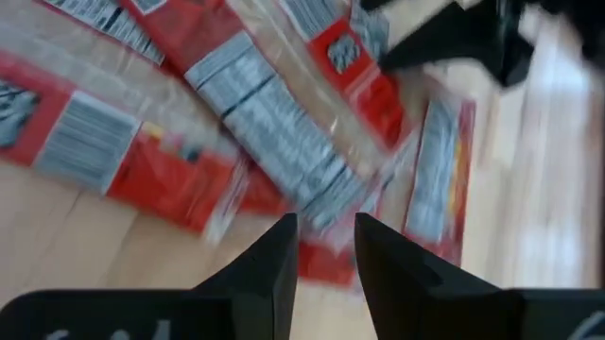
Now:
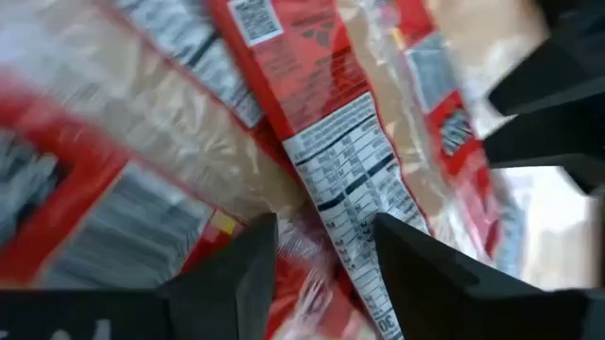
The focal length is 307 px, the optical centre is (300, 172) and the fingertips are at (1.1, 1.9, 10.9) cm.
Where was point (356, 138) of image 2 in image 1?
[241, 64]
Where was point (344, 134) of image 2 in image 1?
[229, 63]
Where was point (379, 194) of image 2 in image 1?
[269, 103]
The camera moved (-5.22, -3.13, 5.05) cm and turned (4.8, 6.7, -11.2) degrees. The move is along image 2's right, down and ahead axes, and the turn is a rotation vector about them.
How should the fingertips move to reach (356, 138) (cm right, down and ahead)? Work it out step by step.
In image 1: (241, 64)
Lens distortion: small
Corrected for the turn = (241, 64) rotated by (-4.8, -6.7, 11.2) degrees = (225, 77)
Shift in x = 225 - 356 = -131 px
Pixels from centre = 225 - 300 = -75 px
Depth = (focal length * move right - pixels from centre * move ahead) / shift = (307 * (-5.22) - (-75) * 5.05) / (-131) = (-1602.54 - (-378.75)) / (-131) = -1223.79 / (-131) = 9.3 cm
Right of the camera = (x - centre x) * depth / focal length = (356 - 300) * 9.3 / 307 = 1.7 cm
Down from the camera = (y - centre y) * depth / focal length = (138 - 172) * 9.3 / 307 = -1.0 cm
From the fingertips = (right, down, depth) - fingertips = (1.7, -1.0, 9.3) - (1.1, 1.9, 10.9) = (0.6, -2.9, -1.6) cm
Between the fingers? no
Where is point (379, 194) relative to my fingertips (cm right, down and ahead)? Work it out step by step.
In image 1: (269, 103)
Lens distortion: small
Corrected for the turn = (269, 103) rotated by (-4.8, -6.7, 11.2) degrees = (245, 120)
Shift in x = 245 - 379 = -134 px
Pixels from centre = 245 - 300 = -55 px
Depth = (focal length * move right - pixels from centre * move ahead) / shift = (307 * (-5.22) - (-55) * 5.05) / (-134) = (-1602.54 - (-277.75)) / (-134) = -1324.79 / (-134) = 9.9 cm
Right of the camera = (x - centre x) * depth / focal length = (379 - 300) * 9.9 / 307 = 2.5 cm
Down from the camera = (y - centre y) * depth / focal length = (194 - 172) * 9.9 / 307 = 0.7 cm
From the fingertips = (right, down, depth) - fingertips = (2.5, 0.7, 9.9) - (1.1, 1.9, 10.9) = (1.4, -1.2, -1.0) cm
Between the fingers? maybe
